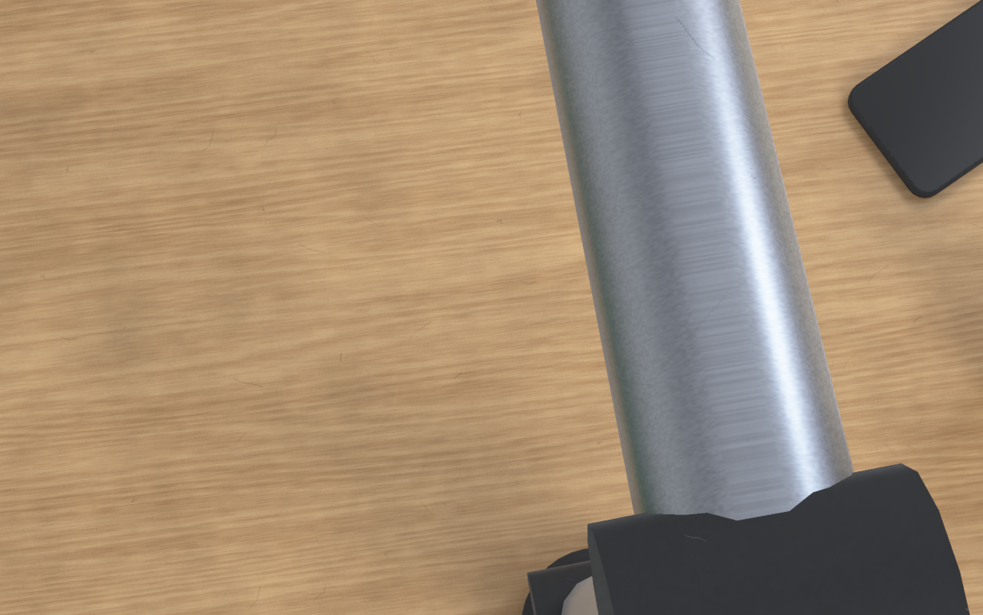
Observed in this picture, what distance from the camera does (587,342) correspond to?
1059 mm

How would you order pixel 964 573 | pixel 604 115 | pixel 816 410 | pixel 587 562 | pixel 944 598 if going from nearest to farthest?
1. pixel 944 598
2. pixel 816 410
3. pixel 604 115
4. pixel 587 562
5. pixel 964 573

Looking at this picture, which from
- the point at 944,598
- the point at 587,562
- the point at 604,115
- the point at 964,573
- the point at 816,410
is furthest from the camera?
the point at 964,573

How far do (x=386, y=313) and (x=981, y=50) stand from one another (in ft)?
1.122

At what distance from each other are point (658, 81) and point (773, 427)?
0.080 m

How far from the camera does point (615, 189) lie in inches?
16.54

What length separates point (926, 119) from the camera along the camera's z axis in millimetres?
1071

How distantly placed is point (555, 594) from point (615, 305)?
1.710 ft

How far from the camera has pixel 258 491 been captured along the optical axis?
1.046 m

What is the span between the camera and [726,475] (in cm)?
38.7

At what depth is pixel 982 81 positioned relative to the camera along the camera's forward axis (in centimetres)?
107.5

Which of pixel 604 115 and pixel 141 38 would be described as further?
pixel 141 38

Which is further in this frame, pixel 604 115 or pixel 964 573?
pixel 964 573

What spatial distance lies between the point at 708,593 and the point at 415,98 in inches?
28.90

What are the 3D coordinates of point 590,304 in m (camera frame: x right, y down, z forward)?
(0.051, -0.002, 1.063)

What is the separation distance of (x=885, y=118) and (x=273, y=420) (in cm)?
35.6

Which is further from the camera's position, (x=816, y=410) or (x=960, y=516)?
(x=960, y=516)

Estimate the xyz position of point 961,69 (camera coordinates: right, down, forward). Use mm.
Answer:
(247, -125, 1076)

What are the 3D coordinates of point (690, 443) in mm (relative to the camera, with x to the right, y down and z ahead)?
(38, 26, 393)

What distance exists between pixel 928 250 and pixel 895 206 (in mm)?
29

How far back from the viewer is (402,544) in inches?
40.98

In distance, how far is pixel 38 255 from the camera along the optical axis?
106.8 cm

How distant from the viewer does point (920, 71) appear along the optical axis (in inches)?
42.36
